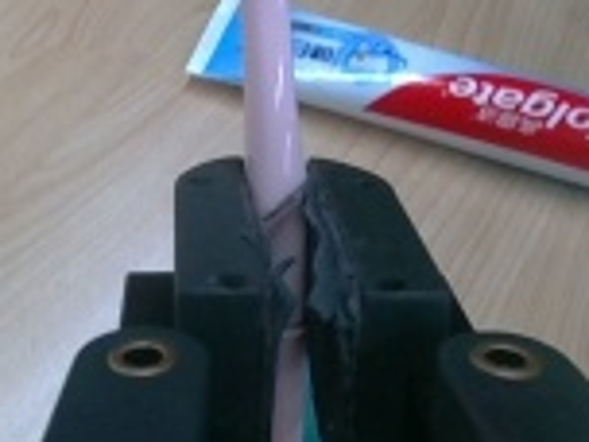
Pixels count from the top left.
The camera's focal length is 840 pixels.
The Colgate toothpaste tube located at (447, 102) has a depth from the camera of 356 millimetres.
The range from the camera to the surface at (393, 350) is 85 millimetres.
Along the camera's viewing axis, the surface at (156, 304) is 94 millimetres out.
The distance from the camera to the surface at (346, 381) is 86 millimetres.
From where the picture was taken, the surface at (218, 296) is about 84 millimetres away.
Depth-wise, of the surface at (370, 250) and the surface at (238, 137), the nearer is the surface at (370, 250).
